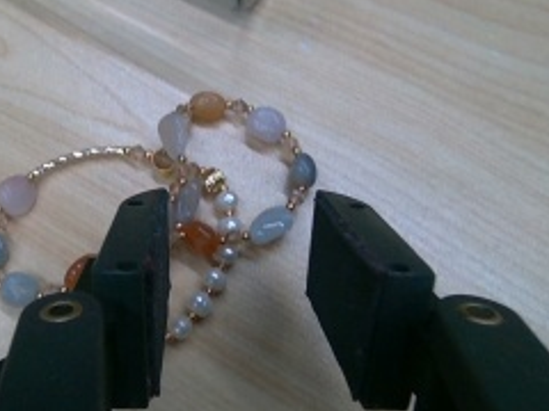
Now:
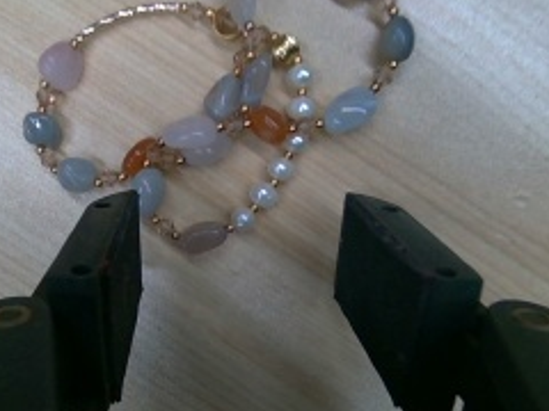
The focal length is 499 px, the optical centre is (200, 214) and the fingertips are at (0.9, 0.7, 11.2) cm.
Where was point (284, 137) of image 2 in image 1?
[216, 248]
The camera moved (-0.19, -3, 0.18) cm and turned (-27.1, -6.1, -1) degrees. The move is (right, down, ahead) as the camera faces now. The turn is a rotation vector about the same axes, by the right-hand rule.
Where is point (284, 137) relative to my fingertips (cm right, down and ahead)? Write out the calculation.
In image 1: (216, 248)
Lens distortion: small
With the camera's turn undone = (216, 248) rotated by (27.1, 6.1, 1) degrees = (276, 0)
Parallax in y = 0 − 137 = -137 px
Pixels from centre = 0 − 214 = -214 px
Depth = (focal length × move down − pixels from centre × move ahead) ÷ parallax = (499 × (-3) − (-214) × 0.18) ÷ (-137) = (-1497 − (-38.52)) ÷ (-137) = -1458.48 ÷ (-137) = 10.6 cm
Right of the camera = (x − centre x) × depth ÷ focal length = (284 − 200) × 10.6 ÷ 499 = 1.8 cm
Down from the camera = (y − centre y) × depth ÷ focal length = (137 − 214) × 10.6 ÷ 499 = -1.6 cm
From the fingertips = (right, down, depth) − fingertips = (1.8, -1.6, 10.6) − (0.9, 0.7, 11.2) = (0.9, -2.3, -0.6) cm
If I closed now, would that point be between the fingertips? no
